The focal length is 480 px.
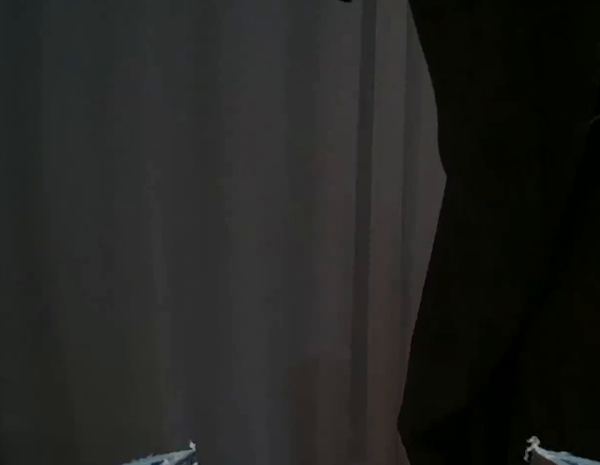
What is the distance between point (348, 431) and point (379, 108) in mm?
721

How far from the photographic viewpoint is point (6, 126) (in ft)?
3.727

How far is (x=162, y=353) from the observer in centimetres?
109.0

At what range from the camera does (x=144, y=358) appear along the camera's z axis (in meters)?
1.113

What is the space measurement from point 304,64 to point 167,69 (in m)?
0.286

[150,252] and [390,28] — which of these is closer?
[390,28]

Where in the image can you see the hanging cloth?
[571, 248]

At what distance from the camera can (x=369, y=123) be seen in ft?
3.324

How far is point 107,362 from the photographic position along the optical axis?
1.133 m

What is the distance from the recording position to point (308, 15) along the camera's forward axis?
103.1cm

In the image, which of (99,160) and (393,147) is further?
(99,160)

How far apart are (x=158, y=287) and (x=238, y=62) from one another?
1.651 ft

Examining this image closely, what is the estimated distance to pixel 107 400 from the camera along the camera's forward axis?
1144 millimetres

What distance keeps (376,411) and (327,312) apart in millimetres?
258

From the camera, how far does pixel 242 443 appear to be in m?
1.129

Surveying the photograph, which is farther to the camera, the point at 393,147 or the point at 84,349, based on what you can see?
the point at 84,349

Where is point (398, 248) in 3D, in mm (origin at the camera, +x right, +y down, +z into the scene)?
(203, 26, 1013)

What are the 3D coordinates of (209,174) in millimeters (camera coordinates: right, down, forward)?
(-196, -127, 1086)
